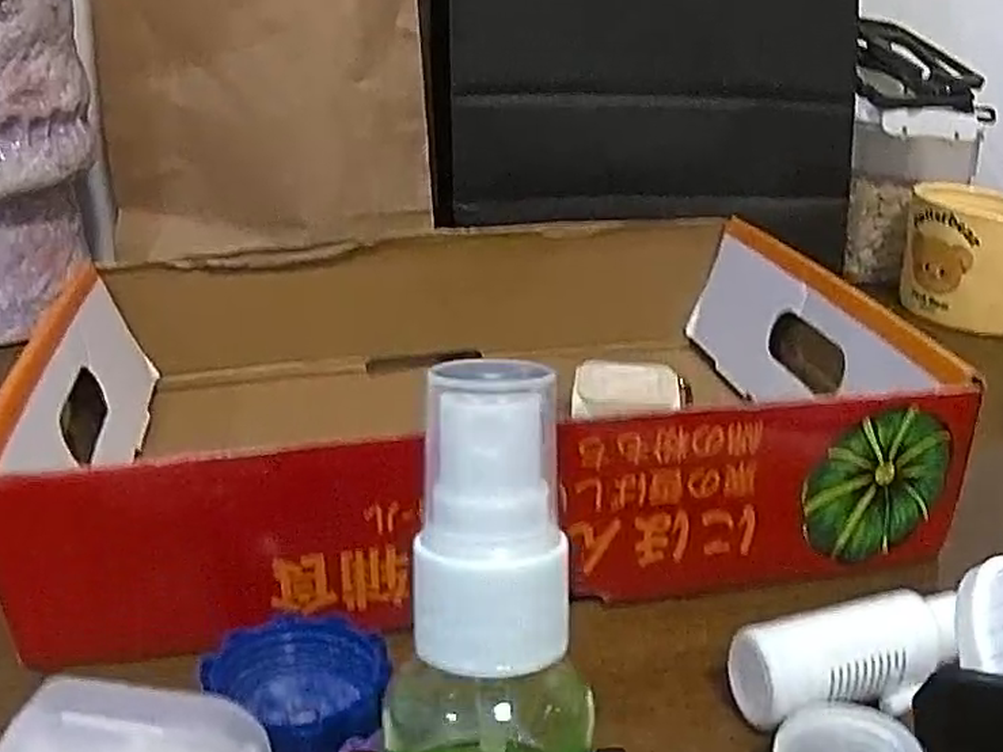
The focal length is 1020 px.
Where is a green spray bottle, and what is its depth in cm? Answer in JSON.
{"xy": [485, 718], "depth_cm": 13.4}
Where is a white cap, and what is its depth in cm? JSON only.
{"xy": [493, 565], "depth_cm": 13.1}
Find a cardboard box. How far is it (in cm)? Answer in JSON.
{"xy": [251, 509], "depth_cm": 28.6}
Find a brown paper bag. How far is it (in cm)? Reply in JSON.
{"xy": [259, 19], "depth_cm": 55.2}
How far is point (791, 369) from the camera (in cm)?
43.9
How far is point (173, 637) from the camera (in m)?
0.305
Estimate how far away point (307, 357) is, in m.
0.505
